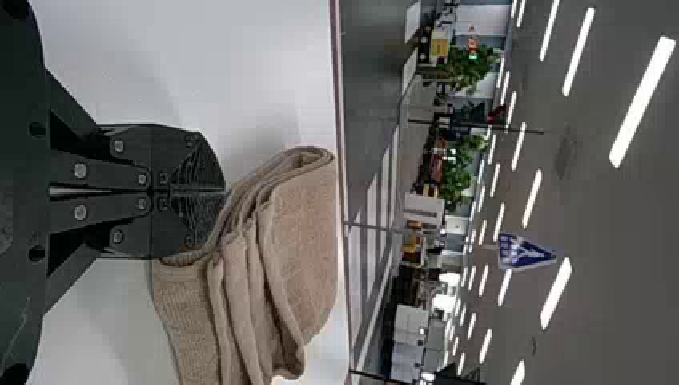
Check which of the spot at (561, 236) and the spot at (658, 289) is farther from the camera.
Answer:
Of the spot at (561, 236) and the spot at (658, 289), the one with the larger depth is the spot at (561, 236).
Compare the spot at (460, 146) with the spot at (586, 52): which one is closer to the camera?
Answer:
The spot at (460, 146) and the spot at (586, 52) differ in depth, and the closer of them is the spot at (586, 52).
What's the distance from my viewpoint to the spot at (293, 58) in meters?
Answer:
From the look of it, the spot at (293, 58) is 0.38 m from the camera.
